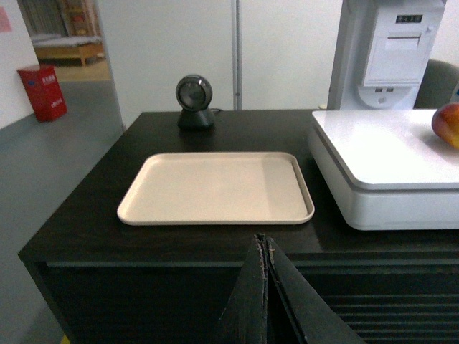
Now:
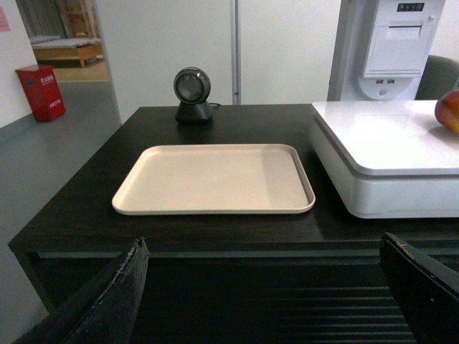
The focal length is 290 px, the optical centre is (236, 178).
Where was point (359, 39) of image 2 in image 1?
[359, 48]
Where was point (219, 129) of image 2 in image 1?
[221, 135]
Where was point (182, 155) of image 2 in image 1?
[184, 163]
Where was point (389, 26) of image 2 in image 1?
[388, 37]
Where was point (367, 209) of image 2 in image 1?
[364, 221]
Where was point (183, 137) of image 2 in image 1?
[186, 143]
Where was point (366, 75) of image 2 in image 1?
[365, 84]
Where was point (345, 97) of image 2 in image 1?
[344, 106]
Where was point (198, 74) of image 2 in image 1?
[200, 82]
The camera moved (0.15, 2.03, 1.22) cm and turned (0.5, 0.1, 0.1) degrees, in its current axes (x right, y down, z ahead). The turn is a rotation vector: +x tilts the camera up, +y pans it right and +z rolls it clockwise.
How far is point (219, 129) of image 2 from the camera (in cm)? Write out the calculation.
In image 1: (221, 135)
Lens distortion: small
With the camera's turn undone = (221, 135) rotated by (-0.5, -0.1, -0.1) degrees = (220, 138)
Shift in y = 138 − 129 = 9 px, too small to triangulate
Estimated depth ≈ 69.8 cm
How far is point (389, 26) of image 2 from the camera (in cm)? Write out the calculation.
In image 1: (388, 37)
Lens distortion: small
With the camera's turn undone = (388, 37) rotated by (-0.5, -0.1, -0.1) degrees = (386, 40)
Shift in y = 40 − 26 = 14 px
Pixels from centre = 40 − 178 = -138 px
Depth = (focal length × move down − pixels from centre × move ahead) ÷ shift = (290 × 2.03 − (-138) × 1.22) ÷ 14 = (588.7 − (-168.36)) ÷ 14 = 757.06 ÷ 14 = 54.1 cm
